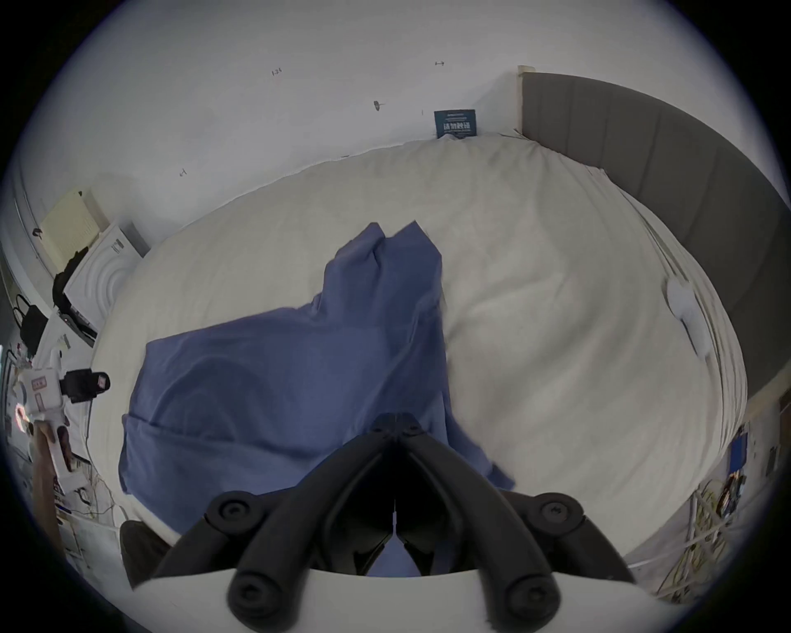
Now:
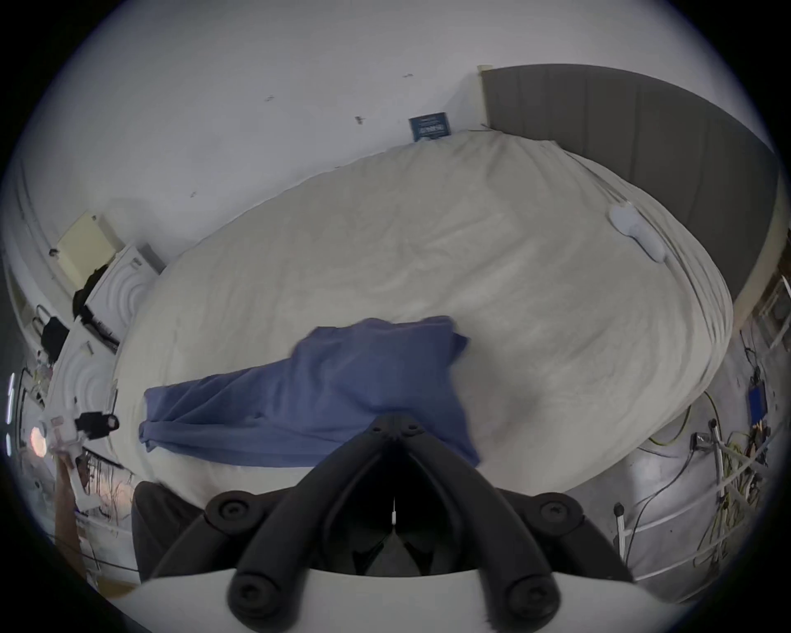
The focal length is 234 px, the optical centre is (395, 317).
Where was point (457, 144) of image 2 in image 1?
[490, 151]
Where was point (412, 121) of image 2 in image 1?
[437, 115]
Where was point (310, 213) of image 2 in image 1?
[309, 217]
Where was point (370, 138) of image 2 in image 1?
[386, 127]
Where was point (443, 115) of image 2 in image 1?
[472, 113]
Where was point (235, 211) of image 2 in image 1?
[227, 195]
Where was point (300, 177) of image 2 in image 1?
[302, 163]
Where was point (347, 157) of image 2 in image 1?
[357, 146]
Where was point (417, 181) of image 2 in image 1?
[448, 196]
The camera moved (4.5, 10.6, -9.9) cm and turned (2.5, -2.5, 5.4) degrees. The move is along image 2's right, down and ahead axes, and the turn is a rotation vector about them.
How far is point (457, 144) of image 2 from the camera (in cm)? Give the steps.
Same point in image 1: (490, 151)
Lens distortion: too large to triangulate
Estimated depth ≈ 66.5 cm
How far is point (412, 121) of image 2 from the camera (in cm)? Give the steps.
Same point in image 1: (437, 115)
Lens distortion: too large to triangulate
Estimated depth ≈ 84.7 cm
